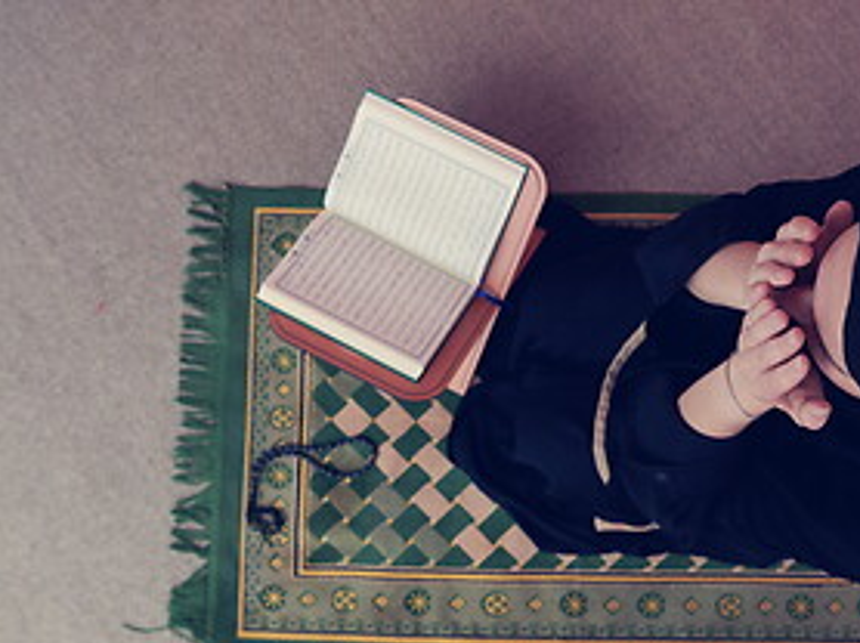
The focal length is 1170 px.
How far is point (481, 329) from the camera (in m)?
1.463
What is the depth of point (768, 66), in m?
1.781
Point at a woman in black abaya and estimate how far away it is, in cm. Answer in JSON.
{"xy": [827, 375], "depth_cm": 107.9}
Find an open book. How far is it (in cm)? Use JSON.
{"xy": [406, 245], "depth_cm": 143.5}
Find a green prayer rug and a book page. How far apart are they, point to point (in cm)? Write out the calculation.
Green prayer rug: at (437, 520), depth ≈ 167.5 cm
Book page: at (372, 285), depth ≈ 141.6 cm
Gap across the image ≈ 32.1 cm
Depth gap = 167.5 - 141.6 = 25.9 cm
Straight-line distance = √(gap across the image² + depth gap²) = √(32.1² + 25.9²) = 41.2 cm
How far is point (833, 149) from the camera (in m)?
1.770
